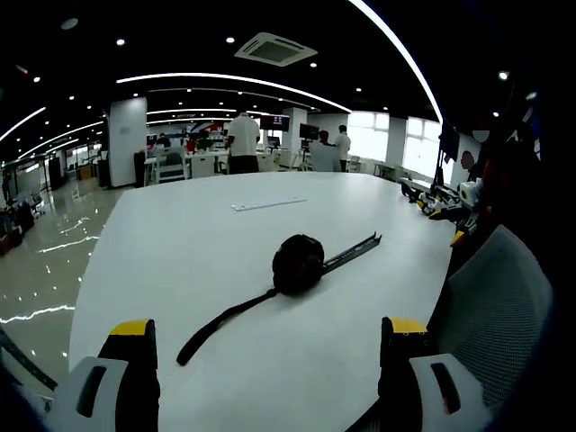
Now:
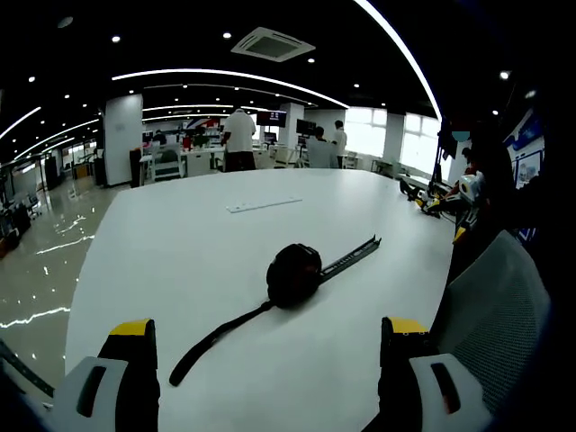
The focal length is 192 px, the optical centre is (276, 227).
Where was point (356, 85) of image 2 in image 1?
[359, 90]
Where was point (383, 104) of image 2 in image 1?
[385, 108]
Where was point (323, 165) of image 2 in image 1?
[326, 168]
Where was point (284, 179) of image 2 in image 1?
[288, 181]
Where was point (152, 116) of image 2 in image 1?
[156, 119]
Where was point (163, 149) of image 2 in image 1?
[167, 152]
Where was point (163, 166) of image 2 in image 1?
[167, 168]
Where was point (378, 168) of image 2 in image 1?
[381, 172]
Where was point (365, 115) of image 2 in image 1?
[368, 119]
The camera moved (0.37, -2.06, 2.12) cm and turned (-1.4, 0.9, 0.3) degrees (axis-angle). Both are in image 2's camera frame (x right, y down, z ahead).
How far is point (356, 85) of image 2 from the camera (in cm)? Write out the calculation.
Same point in image 1: (359, 90)
Lens distortion: too large to triangulate
Depth by eye ≈ 337.8 cm
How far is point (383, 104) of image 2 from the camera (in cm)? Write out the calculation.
Same point in image 1: (385, 108)
Lens distortion: too large to triangulate
Depth by eye ≈ 394.1 cm
